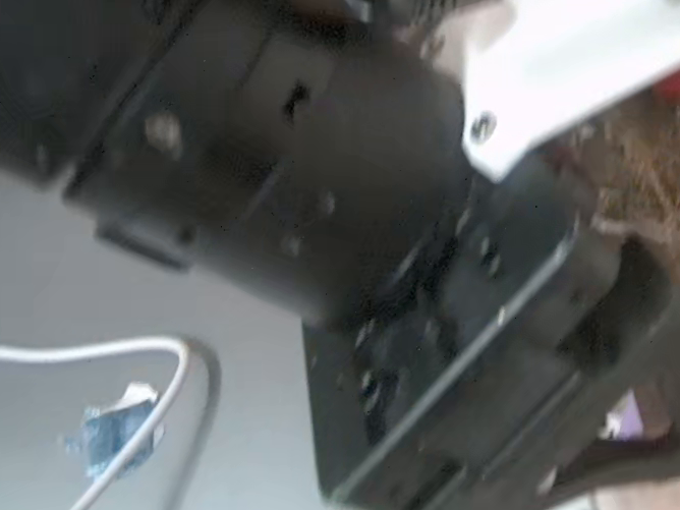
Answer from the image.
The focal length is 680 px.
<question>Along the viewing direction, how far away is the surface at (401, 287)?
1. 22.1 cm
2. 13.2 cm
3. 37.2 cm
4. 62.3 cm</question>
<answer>2. 13.2 cm</answer>
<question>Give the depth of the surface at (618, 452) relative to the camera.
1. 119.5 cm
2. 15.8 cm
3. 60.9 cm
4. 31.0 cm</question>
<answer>2. 15.8 cm</answer>
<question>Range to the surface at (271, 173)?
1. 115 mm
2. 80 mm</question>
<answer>1. 115 mm</answer>
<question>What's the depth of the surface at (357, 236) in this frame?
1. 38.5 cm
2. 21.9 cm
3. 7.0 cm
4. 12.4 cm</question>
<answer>4. 12.4 cm</answer>
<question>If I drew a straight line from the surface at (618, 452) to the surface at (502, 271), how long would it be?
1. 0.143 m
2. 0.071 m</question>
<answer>2. 0.071 m</answer>
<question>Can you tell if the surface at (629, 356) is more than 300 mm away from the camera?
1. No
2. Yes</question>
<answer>1. No</answer>
